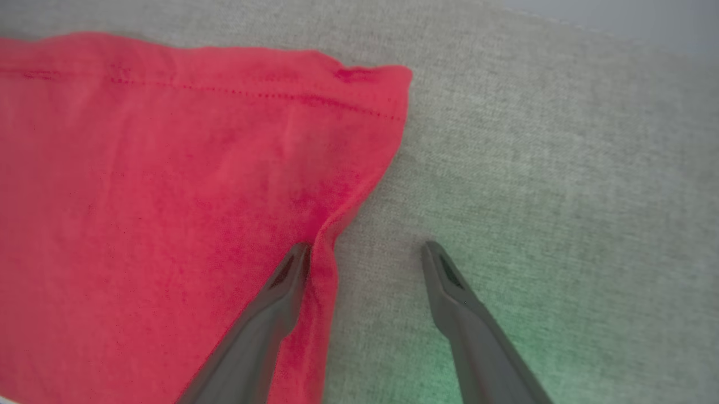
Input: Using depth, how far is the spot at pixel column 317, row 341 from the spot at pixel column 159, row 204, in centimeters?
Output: 8.3 cm.
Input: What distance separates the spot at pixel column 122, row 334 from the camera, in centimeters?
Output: 10.6 cm.
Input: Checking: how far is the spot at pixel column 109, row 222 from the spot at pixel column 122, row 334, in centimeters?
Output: 4.5 cm.
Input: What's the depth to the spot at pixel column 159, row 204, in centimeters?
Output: 11.2 cm.
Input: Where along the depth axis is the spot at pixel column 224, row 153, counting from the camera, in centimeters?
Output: 11.3 cm.
